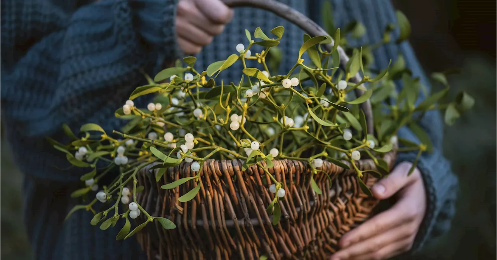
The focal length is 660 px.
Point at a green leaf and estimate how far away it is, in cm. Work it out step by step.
Pixel: (431, 100)
Edges: (416, 110), (448, 88)
Span in pixels = √((448 − 416)² + (110 − 88)²) = 39 px
True span ≈ 5.0 cm
Depth = focal length × true span / span in pixels = 660 × 5.0 / 39 = 84.6 cm
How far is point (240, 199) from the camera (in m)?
0.712
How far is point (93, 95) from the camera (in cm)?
91.9
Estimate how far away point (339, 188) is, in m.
0.769
